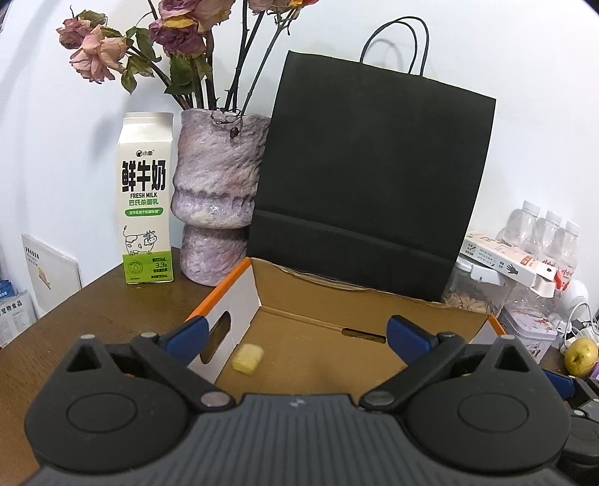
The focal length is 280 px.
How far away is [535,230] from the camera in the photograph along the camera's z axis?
0.358 metres

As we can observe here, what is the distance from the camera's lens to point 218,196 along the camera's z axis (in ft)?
1.068

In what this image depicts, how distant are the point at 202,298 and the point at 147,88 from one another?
412 mm

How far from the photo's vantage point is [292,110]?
0.949 feet

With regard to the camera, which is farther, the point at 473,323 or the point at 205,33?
the point at 473,323

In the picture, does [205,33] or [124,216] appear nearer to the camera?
[205,33]

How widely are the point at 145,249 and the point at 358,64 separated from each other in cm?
35.4

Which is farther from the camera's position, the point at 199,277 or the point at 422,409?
the point at 199,277

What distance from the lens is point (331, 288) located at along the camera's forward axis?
0.328m

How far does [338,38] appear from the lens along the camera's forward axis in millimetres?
333

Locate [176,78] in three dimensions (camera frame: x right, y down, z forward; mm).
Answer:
(-155, -218, 284)

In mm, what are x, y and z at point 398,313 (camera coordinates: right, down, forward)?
(123, 79, 322)

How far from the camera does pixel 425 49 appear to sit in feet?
0.942

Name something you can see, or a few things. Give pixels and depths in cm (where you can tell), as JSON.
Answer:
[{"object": "brown table", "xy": [112, 310], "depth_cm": 28.9}, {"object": "yellow-green pear", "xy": [581, 357]}, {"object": "open cardboard box", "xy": [318, 299], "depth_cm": 33.7}, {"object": "black paper bag", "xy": [374, 180], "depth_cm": 29.6}]

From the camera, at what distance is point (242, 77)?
0.380 metres

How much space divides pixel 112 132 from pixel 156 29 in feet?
1.220

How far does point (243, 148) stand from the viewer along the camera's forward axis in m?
0.315

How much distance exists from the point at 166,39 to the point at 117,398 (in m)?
0.302
